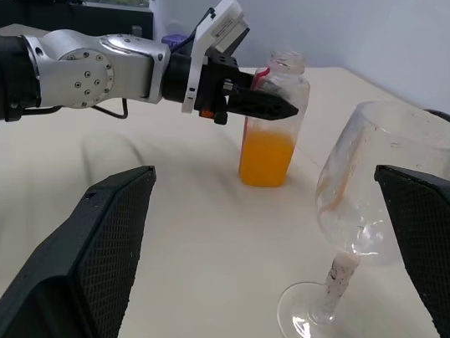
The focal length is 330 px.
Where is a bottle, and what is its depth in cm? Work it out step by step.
Position in the image: (268, 140)
Opposite edges: (262, 185), (288, 52)
Size in the image = √((288 − 262)² + (185 − 52)²) = 136 px
Real size ≈ 15.0 cm
Depth = focal length × real size ÷ size in the image = 330 × 15.0 ÷ 136 = 36.4 cm
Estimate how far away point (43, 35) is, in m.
0.276
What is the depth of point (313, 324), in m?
0.248
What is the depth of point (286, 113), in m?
0.334
